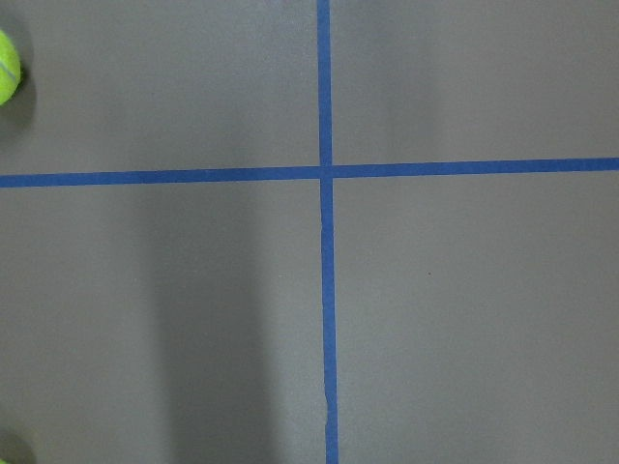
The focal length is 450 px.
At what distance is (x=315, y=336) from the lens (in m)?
0.363

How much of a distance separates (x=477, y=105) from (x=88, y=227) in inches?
12.87

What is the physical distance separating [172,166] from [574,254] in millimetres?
329

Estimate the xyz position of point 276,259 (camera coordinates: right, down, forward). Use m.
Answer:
(-0.027, 0.024, 0.361)

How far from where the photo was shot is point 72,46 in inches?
13.97

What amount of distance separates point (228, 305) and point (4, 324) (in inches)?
7.38

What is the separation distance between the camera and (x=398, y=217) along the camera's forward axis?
357 millimetres

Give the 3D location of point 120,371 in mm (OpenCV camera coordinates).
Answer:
(-156, 117, 367)

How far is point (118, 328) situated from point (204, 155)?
0.520 ft

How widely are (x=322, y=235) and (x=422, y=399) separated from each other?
0.157 meters

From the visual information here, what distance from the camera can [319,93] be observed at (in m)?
0.354

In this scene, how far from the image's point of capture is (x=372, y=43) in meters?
0.352

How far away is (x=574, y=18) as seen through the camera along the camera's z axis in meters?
0.348

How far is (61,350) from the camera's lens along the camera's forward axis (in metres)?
0.368

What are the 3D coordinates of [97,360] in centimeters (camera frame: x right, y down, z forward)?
(-17.5, 10.7, 36.7)

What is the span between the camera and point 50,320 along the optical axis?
367 millimetres

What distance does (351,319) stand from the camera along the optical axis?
36.1cm

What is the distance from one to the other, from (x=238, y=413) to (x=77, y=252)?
0.186m
